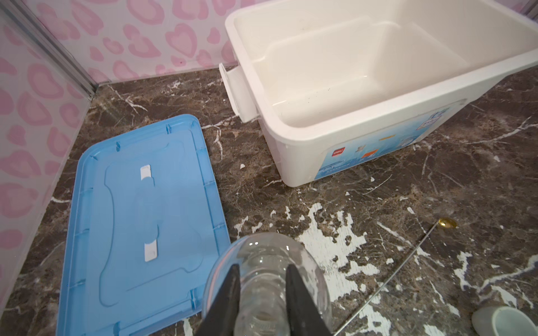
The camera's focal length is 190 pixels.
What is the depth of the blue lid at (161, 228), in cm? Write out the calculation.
True size ≈ 27.5 cm
Opposite edges: (69, 220), (228, 235)
Apparent size = sqrt((228 - 69)^2 + (235 - 220)^2) = 160 px
Depth = focal length * true size / apparent size = 190 * 27.5 / 160 = 32.7 cm
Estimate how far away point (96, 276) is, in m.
0.283
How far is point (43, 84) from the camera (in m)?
0.428
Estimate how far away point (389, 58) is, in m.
0.371
